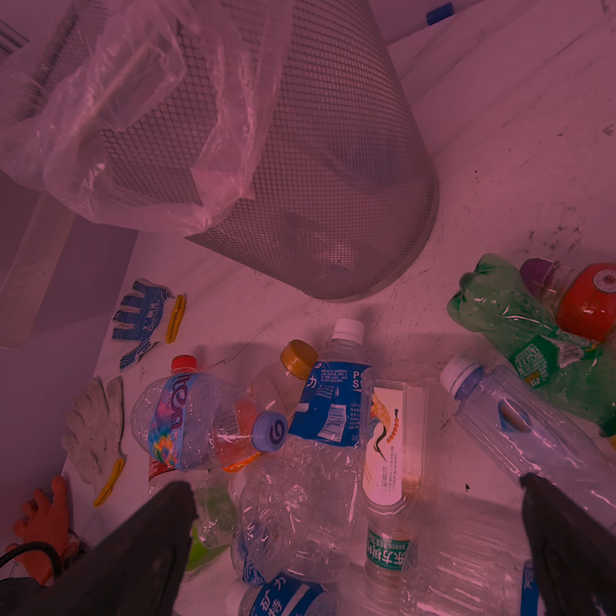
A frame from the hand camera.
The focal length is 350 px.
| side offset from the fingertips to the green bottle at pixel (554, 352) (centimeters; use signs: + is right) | 14.7 |
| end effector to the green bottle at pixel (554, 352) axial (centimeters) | 14.2 |
